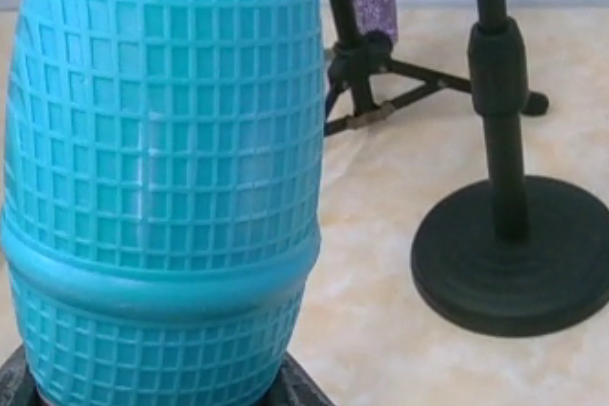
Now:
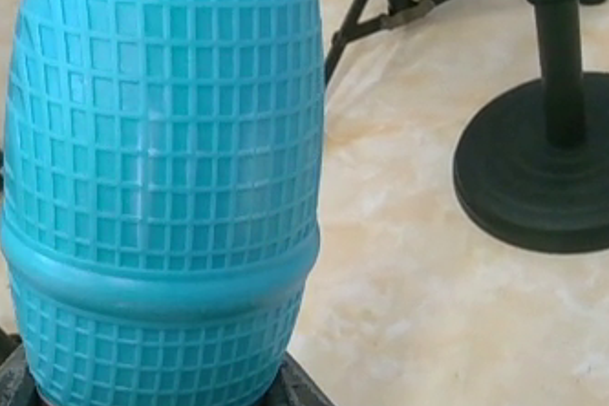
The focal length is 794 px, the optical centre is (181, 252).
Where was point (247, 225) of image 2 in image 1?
moved
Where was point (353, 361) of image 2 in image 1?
out of view
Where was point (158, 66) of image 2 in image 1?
moved
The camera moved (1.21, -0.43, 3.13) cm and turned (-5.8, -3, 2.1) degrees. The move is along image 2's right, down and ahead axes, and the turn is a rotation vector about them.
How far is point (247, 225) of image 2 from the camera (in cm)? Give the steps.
In image 1: it moved, so can't triangulate
Estimated depth ≈ 9.5 cm
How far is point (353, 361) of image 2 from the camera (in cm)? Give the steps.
In image 1: out of view, so can't triangulate
Estimated depth ≈ 37.9 cm
